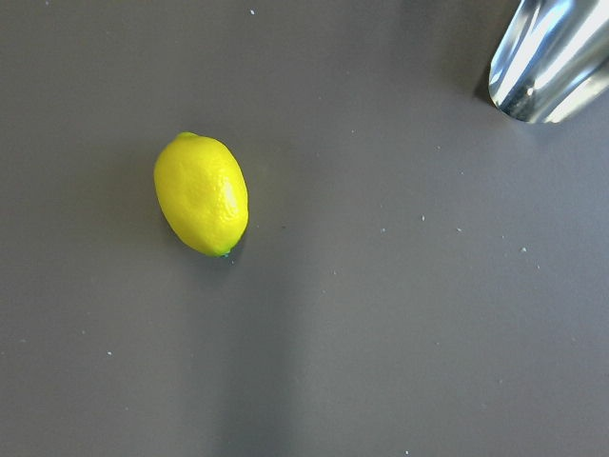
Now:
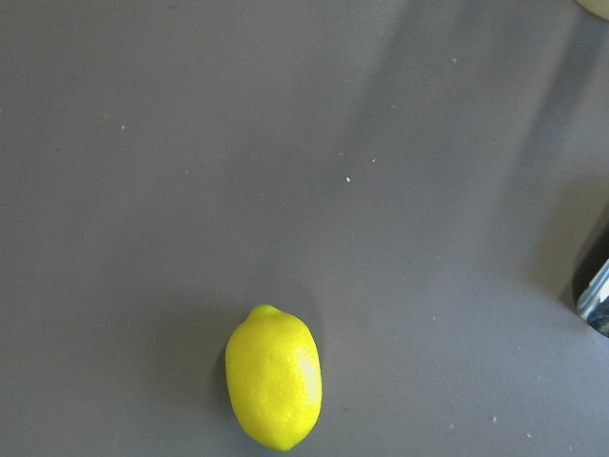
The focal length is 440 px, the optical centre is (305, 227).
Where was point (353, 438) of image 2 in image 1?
[294, 252]
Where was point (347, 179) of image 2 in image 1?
[251, 12]
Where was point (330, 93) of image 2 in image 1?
out of view
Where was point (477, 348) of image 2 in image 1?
[397, 154]
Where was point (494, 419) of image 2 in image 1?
[423, 218]
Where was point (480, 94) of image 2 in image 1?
out of view
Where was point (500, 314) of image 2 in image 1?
[416, 117]
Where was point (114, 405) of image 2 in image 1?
[85, 248]
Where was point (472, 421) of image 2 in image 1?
[402, 222]
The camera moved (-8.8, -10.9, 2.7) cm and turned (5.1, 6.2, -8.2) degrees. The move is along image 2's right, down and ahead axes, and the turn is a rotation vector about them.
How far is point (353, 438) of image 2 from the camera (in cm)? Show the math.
Match in image 1: (294, 252)
Lens distortion: small
Corrected for the turn = (294, 252) rotated by (-5.1, -6.2, 8.2) degrees = (239, 287)
Shift in y = 287 - 438 = -151 px
Pixels from centre = 287 - 227 = 60 px
Depth = (focal length * move down - pixels from centre * move ahead) / shift = (440 * (-10.9) - 60 * 2.7) / (-151) = (-4796 - 162) / (-151) = -4958 / (-151) = 32.8 cm
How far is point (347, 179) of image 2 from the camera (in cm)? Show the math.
Match in image 1: (251, 12)
Lens distortion: small
Corrected for the turn = (251, 12) rotated by (-5.1, -6.2, 8.2) degrees = (233, 47)
Shift in y = 47 - 179 = -132 px
Pixels from centre = 47 - 227 = -180 px
Depth = (focal length * move down - pixels from centre * move ahead) / shift = (440 * (-10.9) - (-180) * 2.7) / (-132) = (-4796 - (-486)) / (-132) = -4310 / (-132) = 32.7 cm
